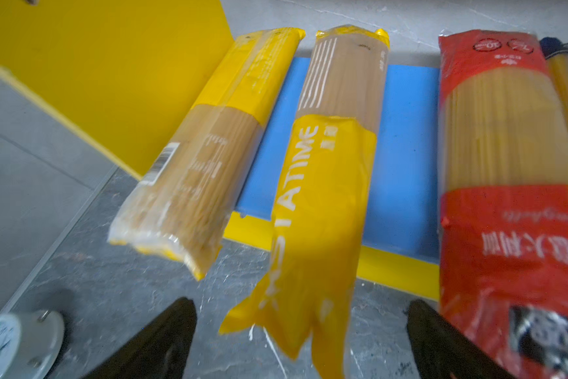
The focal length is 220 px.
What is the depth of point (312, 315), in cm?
11.9
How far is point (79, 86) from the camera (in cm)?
14.4
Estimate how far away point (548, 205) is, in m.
0.117
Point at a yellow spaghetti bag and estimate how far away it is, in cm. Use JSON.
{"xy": [327, 176], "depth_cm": 14.1}
